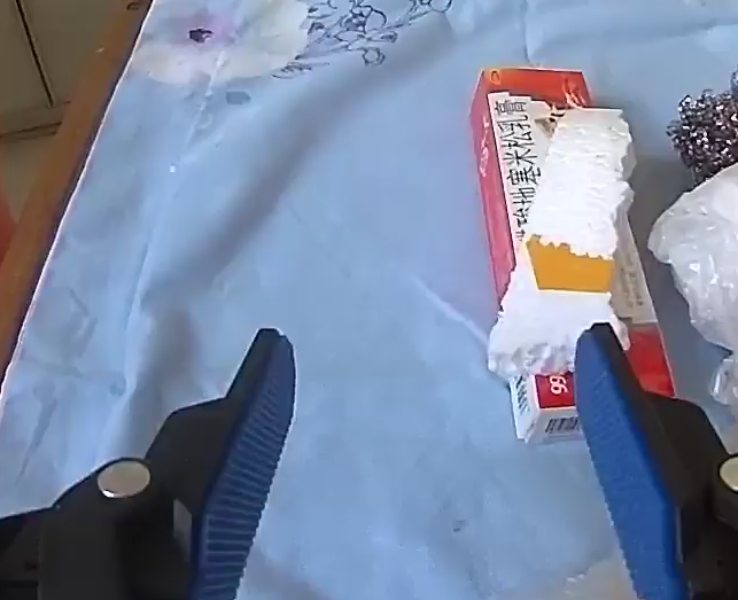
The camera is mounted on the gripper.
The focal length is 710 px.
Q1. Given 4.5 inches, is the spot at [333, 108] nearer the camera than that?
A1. No.

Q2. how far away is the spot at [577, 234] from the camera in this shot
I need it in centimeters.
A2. About 19.1 centimeters.

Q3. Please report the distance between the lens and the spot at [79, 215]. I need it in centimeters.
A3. About 23.9 centimeters.

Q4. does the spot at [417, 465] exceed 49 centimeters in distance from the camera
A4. No.

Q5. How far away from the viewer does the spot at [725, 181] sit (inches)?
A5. About 7.4 inches.

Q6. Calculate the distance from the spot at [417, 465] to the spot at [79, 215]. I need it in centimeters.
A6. About 14.5 centimeters.

